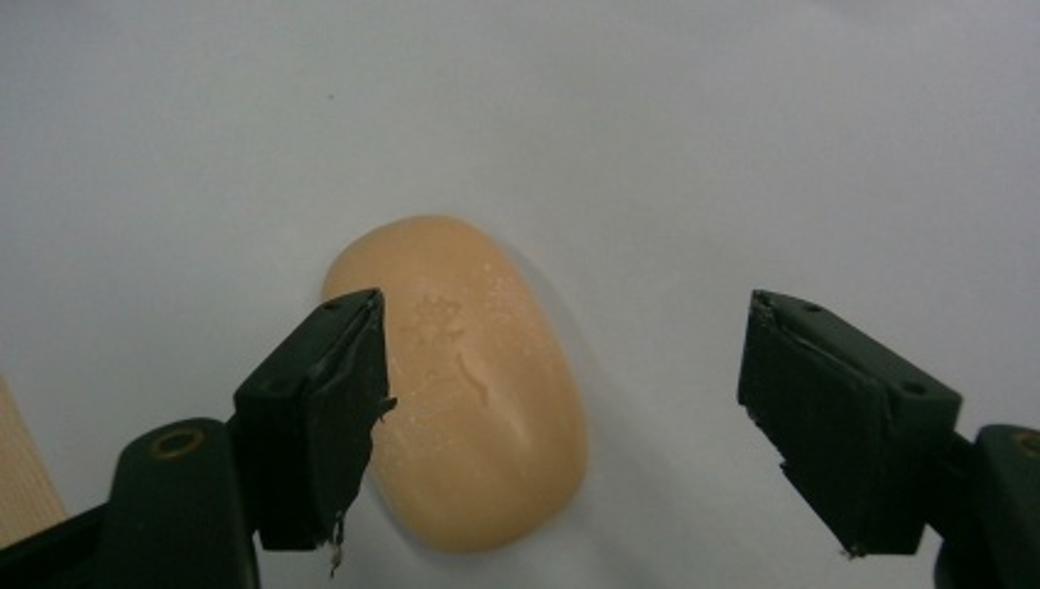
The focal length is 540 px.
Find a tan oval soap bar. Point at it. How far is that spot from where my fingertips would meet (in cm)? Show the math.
Where the fingertips would meet: pixel (561, 325), depth: about 11.2 cm
Tan oval soap bar: pixel (481, 438), depth: about 12.8 cm
Ahead = object depth - fingertip depth = 12.8 - 11.2 = 1.6 cm
Right of the fingertips: about -1.8 cm
Down from the fingertips: about 2.8 cm
Total distance = sqrt(ahead^2 + right^2 + down^2) = sqrt(1.6^2 + (-1.8)^2 + 2.8^2) = 3.7 cm
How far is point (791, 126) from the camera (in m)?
0.195
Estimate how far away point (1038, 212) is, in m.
0.185
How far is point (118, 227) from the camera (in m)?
0.172
